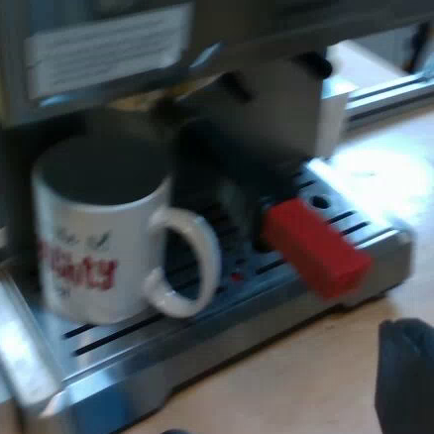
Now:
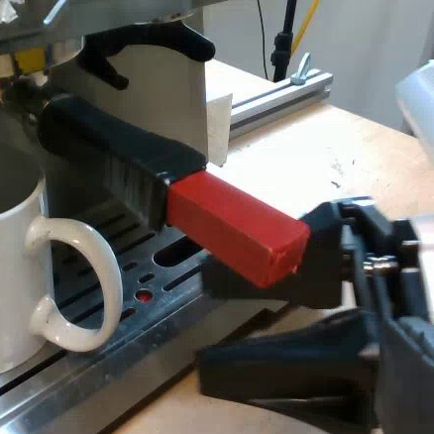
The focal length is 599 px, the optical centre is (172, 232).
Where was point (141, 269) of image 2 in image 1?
[238, 252]
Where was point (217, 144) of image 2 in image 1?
[327, 138]
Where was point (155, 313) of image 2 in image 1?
[243, 293]
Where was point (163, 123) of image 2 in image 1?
[278, 123]
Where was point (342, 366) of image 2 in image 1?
hidden
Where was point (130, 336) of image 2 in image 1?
[219, 309]
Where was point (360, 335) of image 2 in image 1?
hidden
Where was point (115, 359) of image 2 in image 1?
[205, 326]
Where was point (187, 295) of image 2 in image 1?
[273, 281]
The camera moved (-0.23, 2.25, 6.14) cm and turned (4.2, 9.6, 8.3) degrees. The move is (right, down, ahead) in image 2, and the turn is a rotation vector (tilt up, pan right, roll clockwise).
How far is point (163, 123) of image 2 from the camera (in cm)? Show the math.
Same point in image 1: (278, 123)
Lens distortion: small
Without the rotation = (278, 123) rotated by (-4.2, -9.6, -8.3) degrees = (163, 162)
Parallax in y = 162 - 123 = 39 px
Pixels from centre = 162 - 232 = -70 px
Depth = (focal length * move down - pixels from centre * move ahead) / parallax = (599 * 2.25 - (-70) * 6.14) / 39 = (1347.75 - (-429.8)) / 39 = 1777.55 / 39 = 45.6 cm
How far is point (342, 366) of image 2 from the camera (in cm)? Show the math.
Same point in image 1: hidden, so can't triangulate
Estimated depth ≈ 21.9 cm
